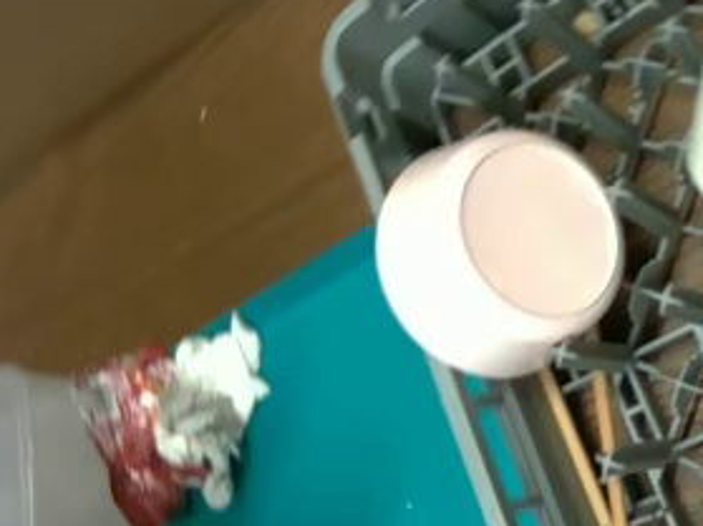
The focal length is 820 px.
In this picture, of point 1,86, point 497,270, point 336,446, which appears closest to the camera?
point 497,270

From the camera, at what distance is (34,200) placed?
2.676 ft

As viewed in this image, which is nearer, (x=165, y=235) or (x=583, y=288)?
(x=583, y=288)

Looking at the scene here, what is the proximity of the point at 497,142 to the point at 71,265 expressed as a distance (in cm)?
50.2

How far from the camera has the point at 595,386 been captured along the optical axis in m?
0.40

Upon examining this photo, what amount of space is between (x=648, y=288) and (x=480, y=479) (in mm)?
136

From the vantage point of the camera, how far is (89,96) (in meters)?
0.75

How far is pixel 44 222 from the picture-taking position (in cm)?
79.9

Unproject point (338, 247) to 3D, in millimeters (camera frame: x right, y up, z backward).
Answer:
(-6, 9, -545)

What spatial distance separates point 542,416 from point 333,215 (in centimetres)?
22.7

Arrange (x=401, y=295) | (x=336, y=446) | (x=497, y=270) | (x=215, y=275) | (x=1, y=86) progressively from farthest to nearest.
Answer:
(x=1, y=86) → (x=215, y=275) → (x=336, y=446) → (x=401, y=295) → (x=497, y=270)

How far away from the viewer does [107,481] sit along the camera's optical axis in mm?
621

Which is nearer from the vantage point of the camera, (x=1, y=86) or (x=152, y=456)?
(x=152, y=456)

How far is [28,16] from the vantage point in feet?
2.12

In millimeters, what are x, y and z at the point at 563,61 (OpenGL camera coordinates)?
(120, 114, -456)

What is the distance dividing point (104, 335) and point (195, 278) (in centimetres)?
11.3

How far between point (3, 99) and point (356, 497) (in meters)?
0.45

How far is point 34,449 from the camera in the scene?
1.902 feet

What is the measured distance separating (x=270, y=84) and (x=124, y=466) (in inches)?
11.62

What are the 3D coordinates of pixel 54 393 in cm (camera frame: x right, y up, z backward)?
(-19.9, -9.1, -60.6)

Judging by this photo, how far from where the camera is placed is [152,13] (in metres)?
0.66

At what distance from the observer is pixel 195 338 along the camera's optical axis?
0.62 m
